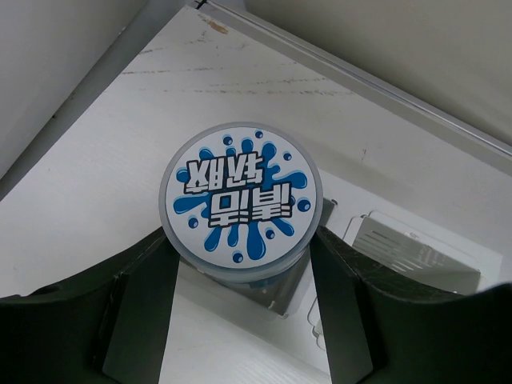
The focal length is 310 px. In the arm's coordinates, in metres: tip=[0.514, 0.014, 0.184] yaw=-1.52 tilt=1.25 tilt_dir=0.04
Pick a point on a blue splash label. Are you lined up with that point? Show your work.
Blue splash label: pixel (241, 201)
Going straight down, the gripper lands at: (245, 230)
Gap right in the picture ≈ -0.002 m
Gap up in the picture ≈ 0.002 m
Picture right, in the arm's axes = (cos(yaw), sin(yaw)) = (cos(-1.52), sin(-1.52)) = (0.051, -0.999)
Picture up, in the arm's axes = (-sin(yaw), cos(yaw)) = (0.999, 0.051)
Move = gap right × picture right + gap up × picture up = -0.002 × (0.051, -0.999) + 0.002 × (0.999, 0.051) = (0.002, 0.002) m
New position = tip + move = (0.514, 0.014) + (0.002, 0.002) = (0.516, 0.016) m
Length of the move = √(0.002² + 0.002²) = 0.003 m
Lined up (within 0.02 m)? 0.003 < 0.02, so yes
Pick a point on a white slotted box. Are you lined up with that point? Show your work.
White slotted box: pixel (404, 250)
Going straight down, the gripper lands at: (245, 230)
Gap right in the picture ≈ 0.101 m
Gap up in the picture ≈ -0.001 m
Picture right, in the arm's axes = (cos(yaw), sin(yaw)) = (cos(-1.52), sin(-1.52)) = (0.051, -0.999)
Picture up, in the arm's axes = (-sin(yaw), cos(yaw)) = (0.999, 0.051)
Move = gap right × picture right + gap up × picture up = 0.101 × (0.051, -0.999) + (-0.001) × (0.999, 0.051) = (0.004, -0.101) m
New position = tip + move = (0.514, 0.014) + (0.004, -0.101) = (0.518, -0.087) m
Length of the move = √(0.004² + (-0.101)²) = 0.101 m
Lined up (within 0.02 m)? 0.101 ≥ 0.02, so no
